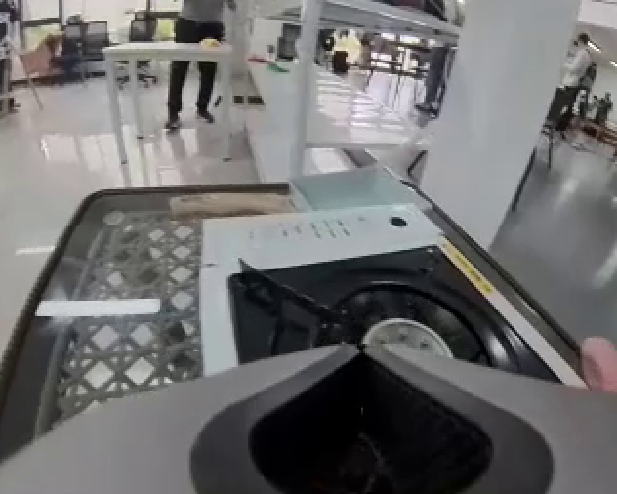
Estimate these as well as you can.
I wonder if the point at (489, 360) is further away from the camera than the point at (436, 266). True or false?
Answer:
False
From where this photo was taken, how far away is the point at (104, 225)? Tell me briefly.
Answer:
Somewhere near 0.41m.
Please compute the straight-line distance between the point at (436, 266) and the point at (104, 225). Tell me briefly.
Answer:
Just about 0.46m.
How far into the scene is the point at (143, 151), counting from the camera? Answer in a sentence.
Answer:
It's about 2.05m away.
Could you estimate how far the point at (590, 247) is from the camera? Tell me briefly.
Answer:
Around 1.49m.
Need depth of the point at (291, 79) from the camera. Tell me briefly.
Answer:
1.60m from the camera.
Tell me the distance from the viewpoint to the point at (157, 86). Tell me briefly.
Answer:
Somewhere near 3.42m.
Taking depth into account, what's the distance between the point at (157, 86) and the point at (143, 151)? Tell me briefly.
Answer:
Straight line: 2.09m.
